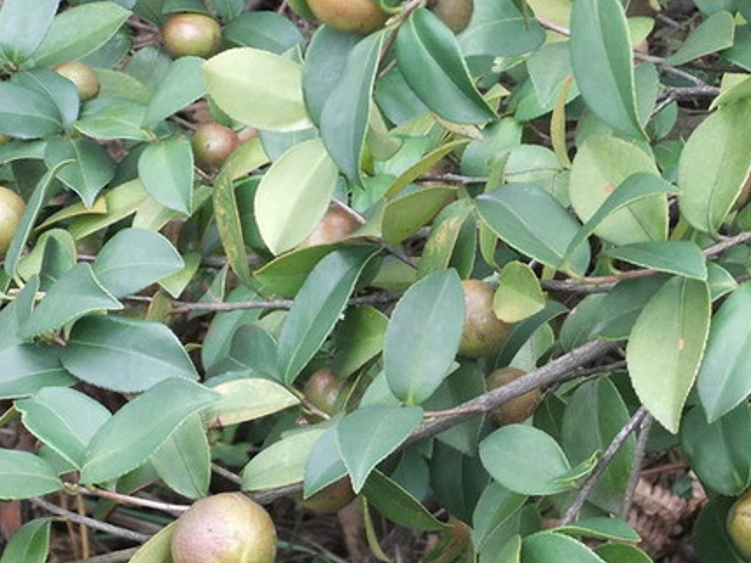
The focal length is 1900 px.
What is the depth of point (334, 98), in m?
0.589
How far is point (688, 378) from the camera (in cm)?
59.5
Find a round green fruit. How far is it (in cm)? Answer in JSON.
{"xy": [224, 544], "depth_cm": 62.1}
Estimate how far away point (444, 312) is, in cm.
64.4
